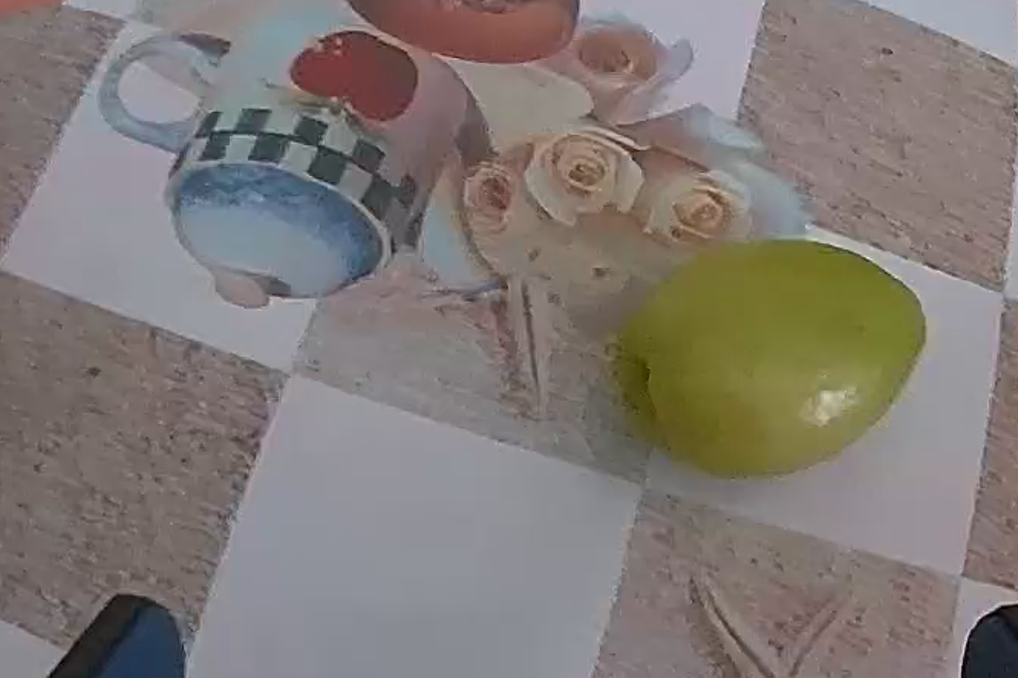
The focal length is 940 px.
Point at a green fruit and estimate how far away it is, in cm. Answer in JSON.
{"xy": [764, 352], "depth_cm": 14.2}
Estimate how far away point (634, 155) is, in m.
0.187
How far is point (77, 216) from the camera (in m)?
0.168
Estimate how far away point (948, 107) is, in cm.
20.1
